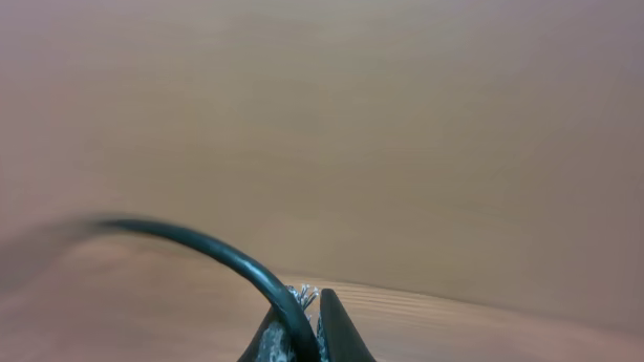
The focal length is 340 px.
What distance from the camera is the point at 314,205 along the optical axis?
0.554m

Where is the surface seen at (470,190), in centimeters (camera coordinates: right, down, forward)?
(21.1, 1.4, 48.7)

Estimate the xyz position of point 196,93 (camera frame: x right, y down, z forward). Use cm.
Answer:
(-18.3, -12.7, 49.3)

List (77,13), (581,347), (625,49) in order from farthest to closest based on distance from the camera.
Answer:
(581,347) > (77,13) > (625,49)

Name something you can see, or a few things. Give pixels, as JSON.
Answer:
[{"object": "raised cable", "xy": [215, 246]}]

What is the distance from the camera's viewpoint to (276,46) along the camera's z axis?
0.438m

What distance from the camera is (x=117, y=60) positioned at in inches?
19.31

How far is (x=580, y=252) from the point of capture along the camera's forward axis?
0.505m

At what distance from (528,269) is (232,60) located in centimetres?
54.4

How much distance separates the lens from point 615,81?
0.384 meters

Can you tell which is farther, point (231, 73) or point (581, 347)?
point (581, 347)

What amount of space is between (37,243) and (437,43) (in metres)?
0.854

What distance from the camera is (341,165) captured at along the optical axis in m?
0.508

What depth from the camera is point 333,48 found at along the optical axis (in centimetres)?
42.6

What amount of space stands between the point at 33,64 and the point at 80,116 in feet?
0.323

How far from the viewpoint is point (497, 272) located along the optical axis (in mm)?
550

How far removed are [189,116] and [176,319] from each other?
32.9 centimetres
